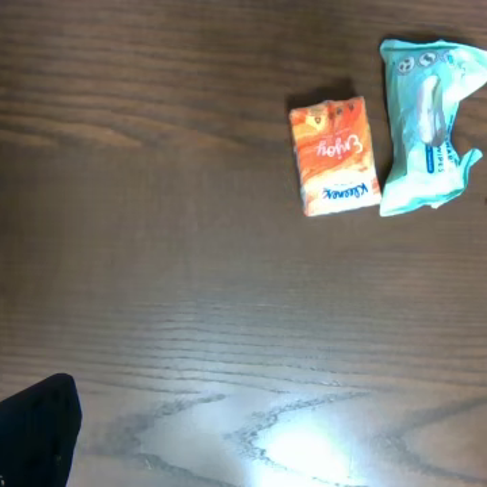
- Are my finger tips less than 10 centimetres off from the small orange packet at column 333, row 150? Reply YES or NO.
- NO
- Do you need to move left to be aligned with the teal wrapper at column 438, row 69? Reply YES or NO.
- NO
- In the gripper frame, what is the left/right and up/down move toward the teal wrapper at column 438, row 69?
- right by 10 centimetres / up by 5 centimetres
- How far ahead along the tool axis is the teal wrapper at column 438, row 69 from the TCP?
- approx. 23 centimetres
